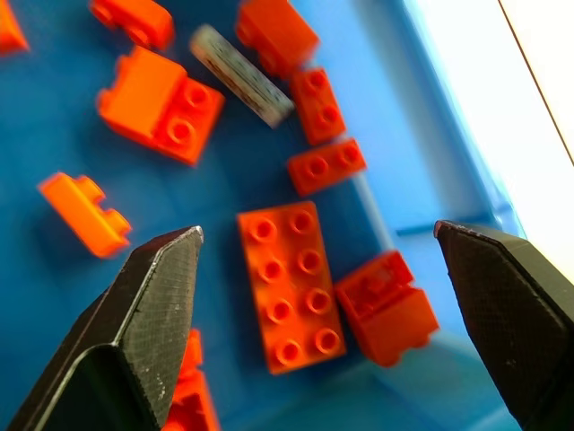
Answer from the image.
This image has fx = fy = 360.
From point (13, 209), how far is point (130, 44), in m? A rough figure will do. Format: JSON
Answer:
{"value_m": 0.08}
From point (15, 86), how far is point (220, 145), in m? A rough figure will do. Format: JSON
Answer:
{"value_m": 0.08}
From point (23, 180), how far is point (295, 119), in m? A rough figure will do. Format: JSON
Answer:
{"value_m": 0.11}
